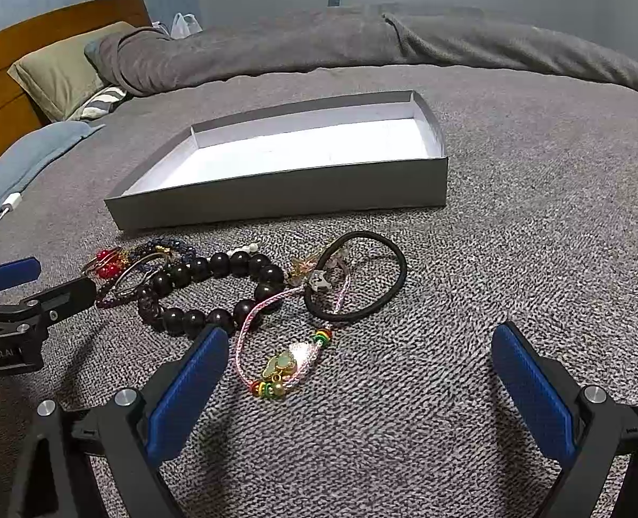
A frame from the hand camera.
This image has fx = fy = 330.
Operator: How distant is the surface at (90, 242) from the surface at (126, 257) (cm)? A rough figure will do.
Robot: I'd say 8 cm.
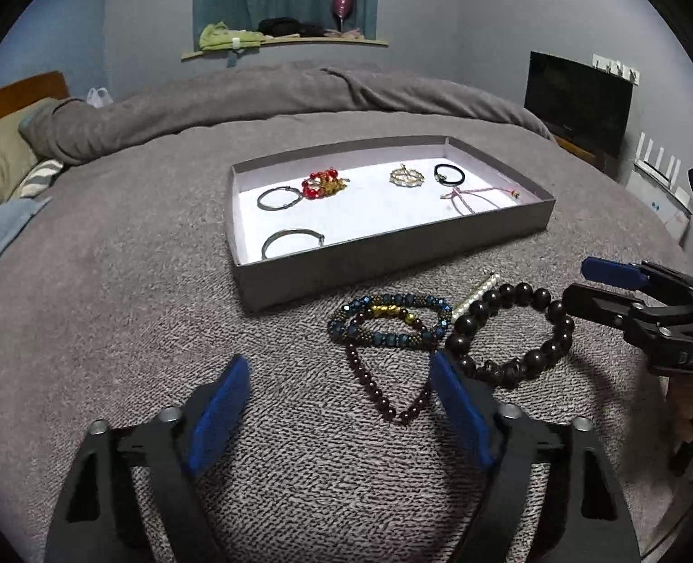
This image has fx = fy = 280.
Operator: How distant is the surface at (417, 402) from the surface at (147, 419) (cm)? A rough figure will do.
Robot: I'd say 13 cm.
